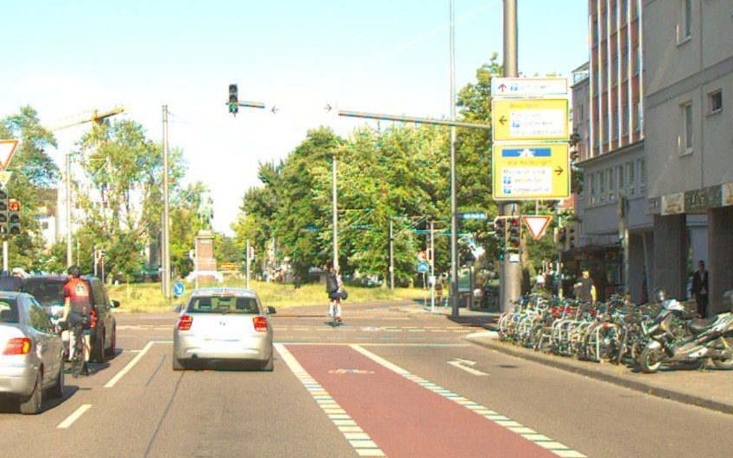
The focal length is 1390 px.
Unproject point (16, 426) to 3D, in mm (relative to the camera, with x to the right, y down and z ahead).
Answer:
(-3768, 2033, 14751)

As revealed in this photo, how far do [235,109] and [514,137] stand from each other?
798 cm

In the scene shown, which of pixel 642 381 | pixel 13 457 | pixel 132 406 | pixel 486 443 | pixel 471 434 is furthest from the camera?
pixel 642 381

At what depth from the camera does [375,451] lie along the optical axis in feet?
42.3

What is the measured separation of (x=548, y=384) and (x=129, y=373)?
7.00 meters

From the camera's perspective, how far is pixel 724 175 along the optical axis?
112ft

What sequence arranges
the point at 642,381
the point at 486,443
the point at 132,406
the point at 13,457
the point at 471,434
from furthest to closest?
the point at 642,381 → the point at 132,406 → the point at 471,434 → the point at 486,443 → the point at 13,457

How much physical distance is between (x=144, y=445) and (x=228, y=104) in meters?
27.7

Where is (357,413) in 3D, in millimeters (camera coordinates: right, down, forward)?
(-117, 2135, 16904)

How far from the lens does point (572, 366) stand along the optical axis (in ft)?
86.1

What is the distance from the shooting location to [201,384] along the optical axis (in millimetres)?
21431

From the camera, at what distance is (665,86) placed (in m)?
38.9

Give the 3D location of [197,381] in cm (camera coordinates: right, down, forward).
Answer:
(-266, 229, 2170)

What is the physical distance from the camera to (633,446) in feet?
45.3

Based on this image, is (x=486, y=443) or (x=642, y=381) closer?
(x=486, y=443)

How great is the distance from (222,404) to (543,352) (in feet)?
44.0

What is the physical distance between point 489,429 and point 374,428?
1.24 m

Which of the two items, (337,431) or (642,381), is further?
(642,381)

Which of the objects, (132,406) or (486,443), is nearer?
(486,443)

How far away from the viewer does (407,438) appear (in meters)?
14.1

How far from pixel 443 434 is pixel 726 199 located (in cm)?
2121

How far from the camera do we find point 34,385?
1574cm

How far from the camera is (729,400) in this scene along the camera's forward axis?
18.2 metres
